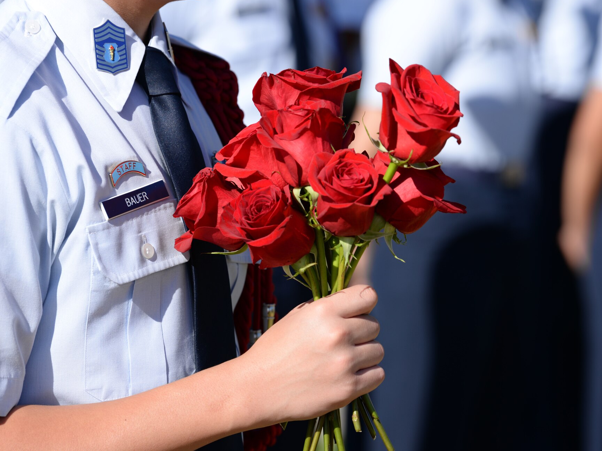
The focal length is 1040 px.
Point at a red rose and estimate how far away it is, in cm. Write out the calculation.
Position in the image: (303, 89)
Endpoints: (253, 92), (359, 84)
Apparent size = sqrt((359 - 253)**2 + (92 - 84)**2) = 106 px
True size ~ 10.4 cm
Depth = focal length * true size / apparent size = 1040 * 10.4 / 106 = 102.0 cm
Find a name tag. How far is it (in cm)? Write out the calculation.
Position in the image: (134, 199)
Endpoints: (101, 211), (166, 188)
Apparent size = sqrt((166 - 101)**2 + (211 - 188)**2) = 69 px
True size ~ 6.8 cm
Depth = focal length * true size / apparent size = 1040 * 6.8 / 69 = 102.5 cm
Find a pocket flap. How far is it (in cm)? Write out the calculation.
Position in the image: (131, 242)
Endpoints: (94, 256), (184, 228)
Apparent size = sqrt((184 - 94)**2 + (256 - 228)**2) = 94 px
True size ~ 9.3 cm
Depth = focal length * true size / apparent size = 1040 * 9.3 / 94 = 102.9 cm
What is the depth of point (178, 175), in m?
1.072
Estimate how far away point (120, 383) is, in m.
1.024
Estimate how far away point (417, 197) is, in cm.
98.8
